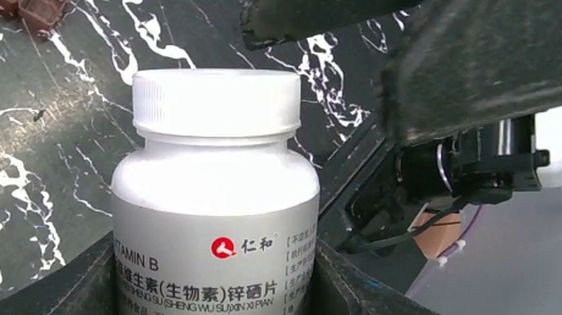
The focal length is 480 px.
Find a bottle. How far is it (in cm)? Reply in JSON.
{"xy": [218, 203], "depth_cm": 9.6}
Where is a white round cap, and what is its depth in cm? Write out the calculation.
Pixel: (187, 103)
Opposite edges: (133, 103), (299, 103)
Span in pixels = 299 - 133 = 166 px
Physical span ≈ 3.6 cm
Distance = focal length × physical span / span in pixels = 480 × 3.6 / 166 = 10.4 cm
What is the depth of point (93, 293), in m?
0.104
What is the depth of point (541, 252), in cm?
62.8
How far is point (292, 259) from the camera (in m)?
0.105
